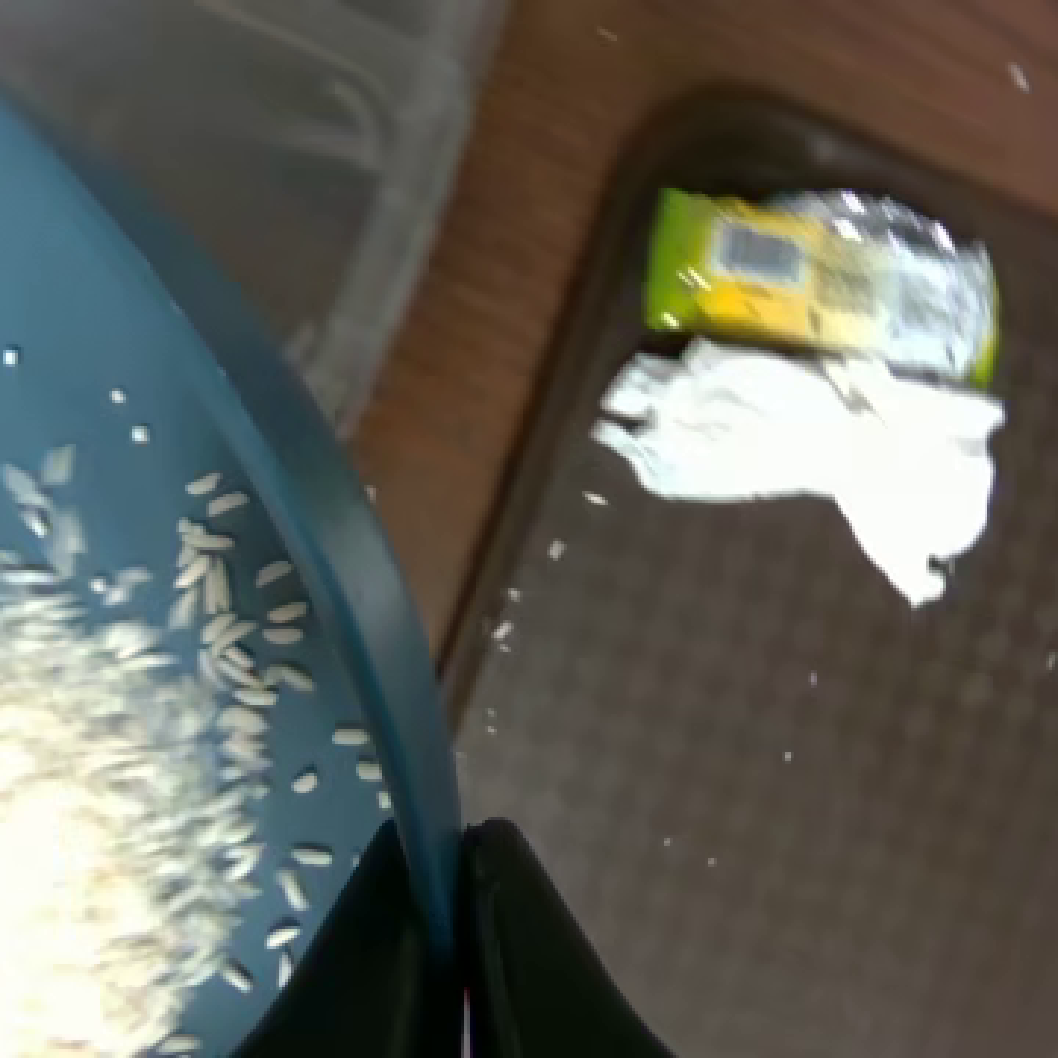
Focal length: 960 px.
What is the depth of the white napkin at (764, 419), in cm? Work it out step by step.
Actual span ≈ 13.3 cm
Edge pixels: (632, 362), (985, 516)
Span in pixels = √((985 - 632)² + (516 - 362)²) = 385 px
Distance = focal length · actual span / span in pixels = 960 · 13.3 / 385 = 33.2 cm
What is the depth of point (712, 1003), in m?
0.346
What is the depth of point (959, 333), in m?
0.323
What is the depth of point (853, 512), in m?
0.328
